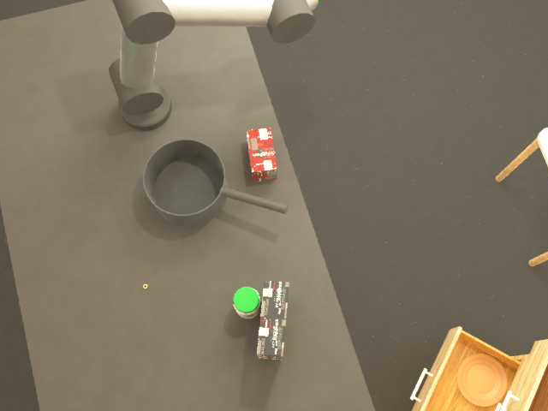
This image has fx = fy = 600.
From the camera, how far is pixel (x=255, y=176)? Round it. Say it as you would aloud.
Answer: one hundred fifty-seven centimetres
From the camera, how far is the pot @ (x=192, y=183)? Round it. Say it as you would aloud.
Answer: one hundred sixty centimetres
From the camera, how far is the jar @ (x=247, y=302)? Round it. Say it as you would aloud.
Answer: one hundred forty centimetres
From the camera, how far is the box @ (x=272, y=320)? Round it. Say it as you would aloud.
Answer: one hundred thirty centimetres
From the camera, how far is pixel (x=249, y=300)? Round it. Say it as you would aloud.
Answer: one hundred forty-one centimetres
